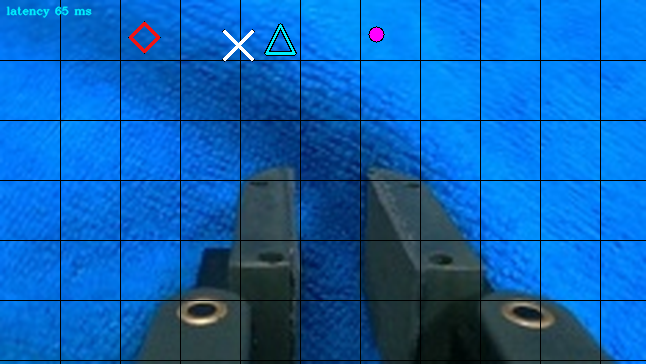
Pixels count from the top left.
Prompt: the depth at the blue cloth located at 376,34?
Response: About 15.2 cm.

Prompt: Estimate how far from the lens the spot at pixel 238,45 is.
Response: About 13.2 cm.

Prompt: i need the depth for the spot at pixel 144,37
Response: About 13.9 cm.

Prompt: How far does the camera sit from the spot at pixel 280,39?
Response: About 13.1 cm.

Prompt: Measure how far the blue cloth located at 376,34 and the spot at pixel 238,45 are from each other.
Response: About 3.8 cm.

